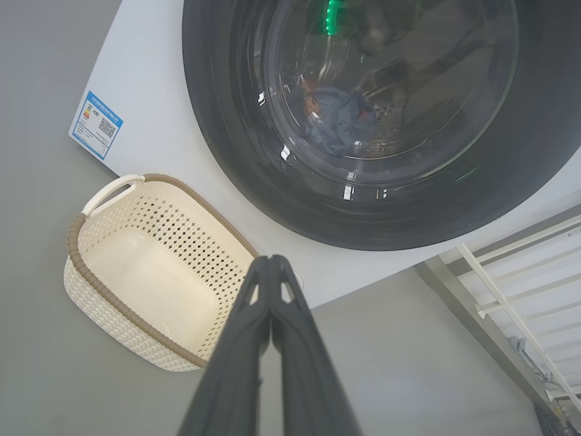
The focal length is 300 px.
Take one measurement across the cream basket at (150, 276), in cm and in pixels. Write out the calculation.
Real size ≈ 23.8 cm
Endpoints: (111, 335), (202, 199)
Size in the image = sqrt((202 - 111)^2 + (335 - 199)^2) = 164 px
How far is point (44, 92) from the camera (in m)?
0.551
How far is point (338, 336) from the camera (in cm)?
76.5
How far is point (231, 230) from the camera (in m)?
0.516
